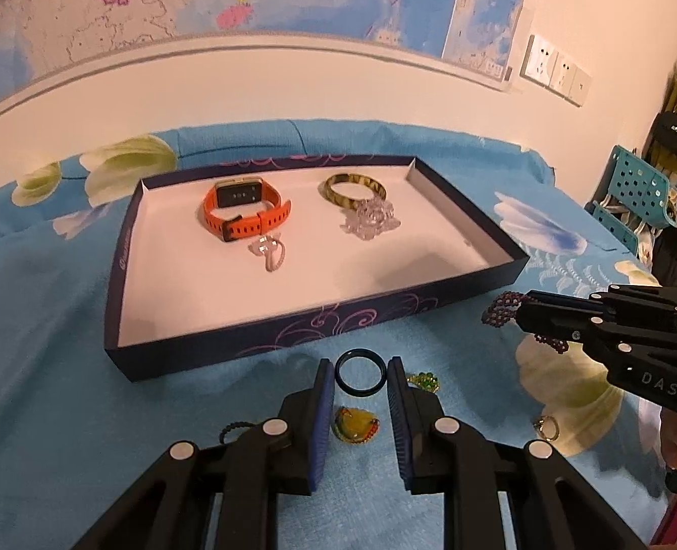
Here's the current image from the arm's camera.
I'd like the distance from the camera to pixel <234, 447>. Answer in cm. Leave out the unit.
7.0

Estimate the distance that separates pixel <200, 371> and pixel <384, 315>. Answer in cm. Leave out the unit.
11.3

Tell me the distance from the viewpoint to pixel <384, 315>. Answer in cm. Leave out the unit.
18.6

